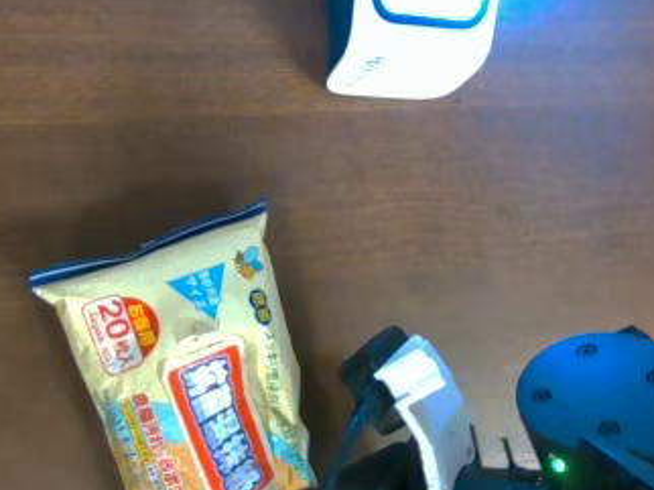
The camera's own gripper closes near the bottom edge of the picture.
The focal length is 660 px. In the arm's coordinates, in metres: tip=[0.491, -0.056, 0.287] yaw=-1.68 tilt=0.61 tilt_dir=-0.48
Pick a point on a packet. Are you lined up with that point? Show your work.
Packet: at (169, 308)
Going straight down, the gripper lands at: (122, 363)
Offset right in the picture ≈ 0.024 m
Offset up in the picture ≈ 0.030 m
Picture right, in the arm's axes = (cos(yaw), sin(yaw)) = (cos(-1.68), sin(-1.68)) = (-0.109, -0.994)
Picture up, in the arm's axes = (-sin(yaw), cos(yaw)) = (0.994, -0.109)
Move = offset right · picture right + offset up · picture up = 0.024 · (-0.109, -0.994) + 0.030 · (0.994, -0.109) = (0.027, -0.027) m
Goal = tip + move = (0.491, -0.056) + (0.027, -0.027) = (0.518, -0.083) m
Distance to move = √(0.027² + (-0.027)²) = 0.038 m
Lined up (within 0.02 m)? 0.038 ≥ 0.02, so no
